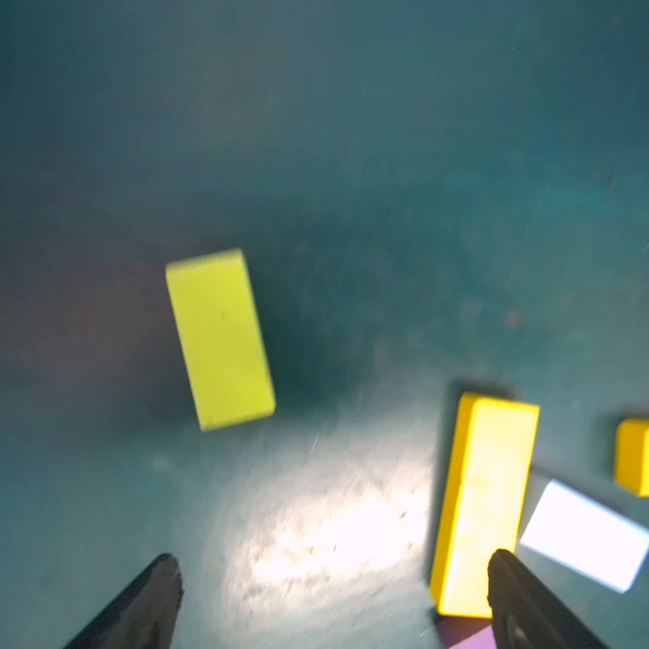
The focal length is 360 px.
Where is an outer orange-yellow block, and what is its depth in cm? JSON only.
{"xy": [495, 431], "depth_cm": 15.8}
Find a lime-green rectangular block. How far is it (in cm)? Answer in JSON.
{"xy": [210, 287], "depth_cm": 13.8}
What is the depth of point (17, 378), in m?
0.15
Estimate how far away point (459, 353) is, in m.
0.17
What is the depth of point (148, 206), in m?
0.15
